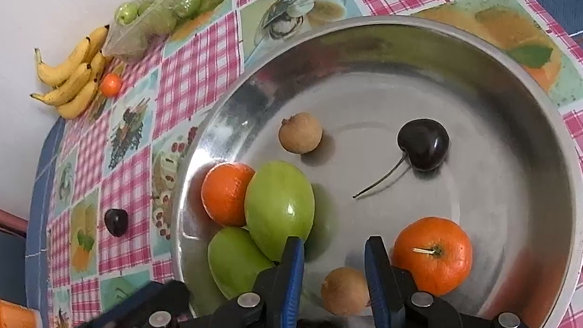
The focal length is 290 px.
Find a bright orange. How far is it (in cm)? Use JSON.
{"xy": [226, 193], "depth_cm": 16.0}
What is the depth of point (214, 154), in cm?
19.1
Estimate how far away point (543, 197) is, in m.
0.114
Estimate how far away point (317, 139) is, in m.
0.176
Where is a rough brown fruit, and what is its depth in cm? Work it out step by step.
Position in the image: (301, 133)
Endpoints: (279, 142), (322, 125)
Size in pixels = √((322 − 279)² + (142 − 125)²) = 46 px
Real size ≈ 2.8 cm
Depth = focal length × real size / size in pixels = 290 × 2.8 / 46 = 17.7 cm
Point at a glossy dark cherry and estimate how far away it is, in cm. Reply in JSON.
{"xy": [423, 145], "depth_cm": 14.2}
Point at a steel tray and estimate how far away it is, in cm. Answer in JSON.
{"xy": [566, 177], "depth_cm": 9.9}
